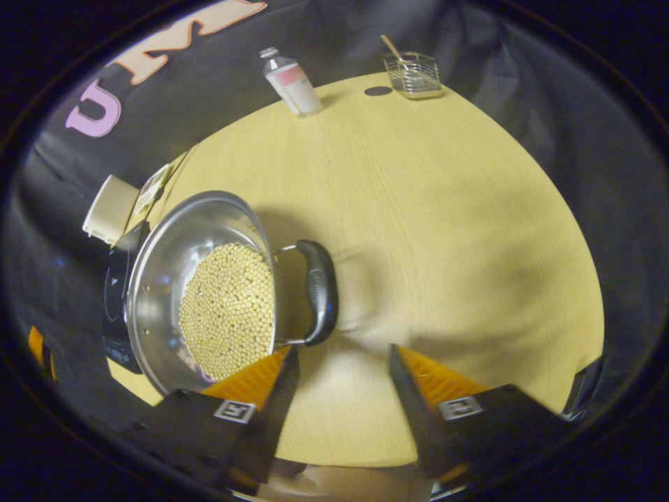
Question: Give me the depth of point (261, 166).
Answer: Around 33.2 cm.

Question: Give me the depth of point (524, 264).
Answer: Around 16.4 cm.

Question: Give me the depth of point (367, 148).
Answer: Around 27.6 cm.

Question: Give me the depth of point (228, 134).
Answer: Around 45.0 cm.

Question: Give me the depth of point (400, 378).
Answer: Around 10.5 cm.

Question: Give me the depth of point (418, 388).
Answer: Around 8.2 cm.

